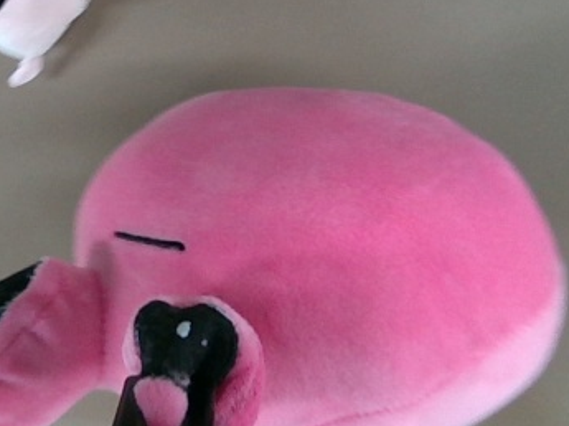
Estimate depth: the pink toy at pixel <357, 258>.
203 mm
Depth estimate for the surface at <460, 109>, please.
502 mm
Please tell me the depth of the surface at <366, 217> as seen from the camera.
207 mm
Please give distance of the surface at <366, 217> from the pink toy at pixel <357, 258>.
14 mm
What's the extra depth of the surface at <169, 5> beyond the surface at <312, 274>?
295 mm
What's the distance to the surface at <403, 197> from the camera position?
212 mm
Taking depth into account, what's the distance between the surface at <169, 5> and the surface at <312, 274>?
362 mm
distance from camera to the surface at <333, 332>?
195 mm
